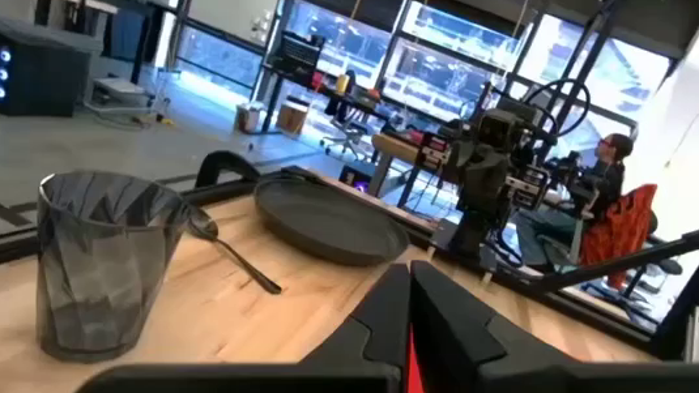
is the spot at pixel [153, 344] nearer to camera compared to the spot at pixel [68, 114]
Return a boolean.
Answer: true
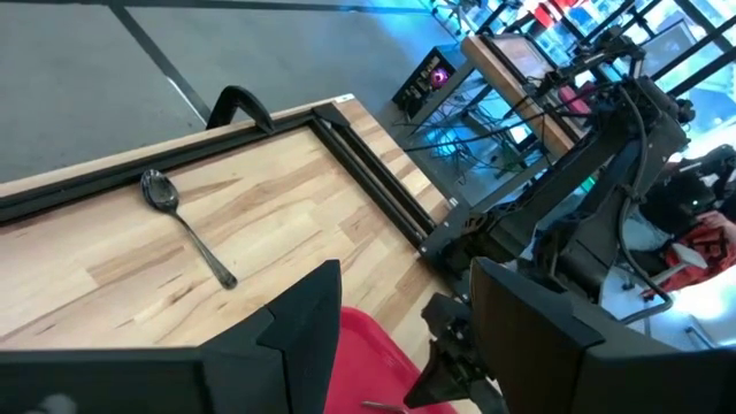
is the spot at pixel [334, 169] nearer to camera compared to the spot at pixel [194, 205]
Return a boolean.
Answer: false
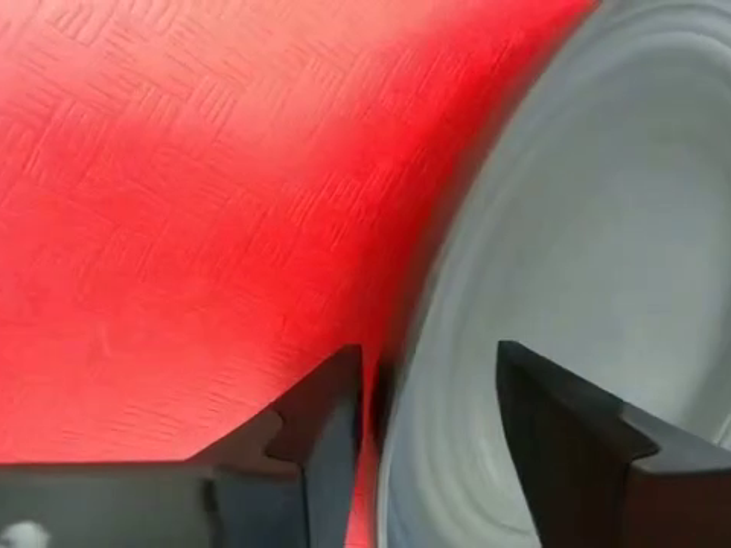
is the spot at pixel [648, 224] nearer to camera compared to the spot at pixel [416, 180]
Return a boolean.
Answer: false
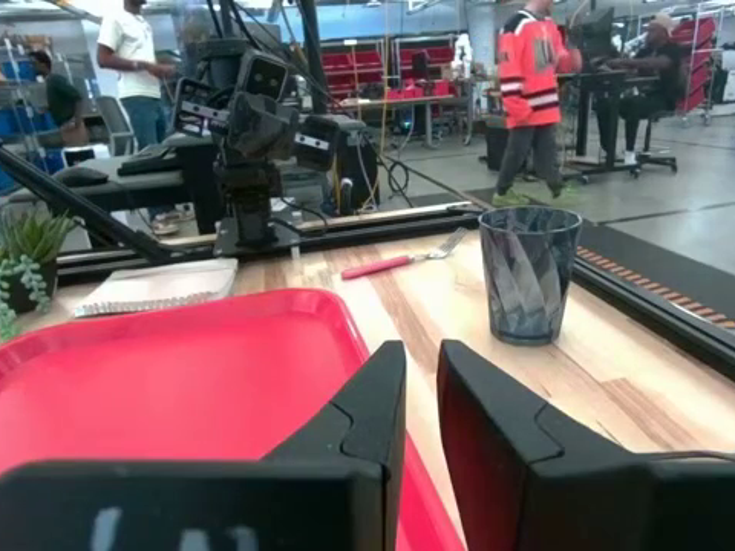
is the spot at pixel [120, 420] nearer to camera compared to the spot at pixel [46, 34]
Return a boolean.
Answer: true
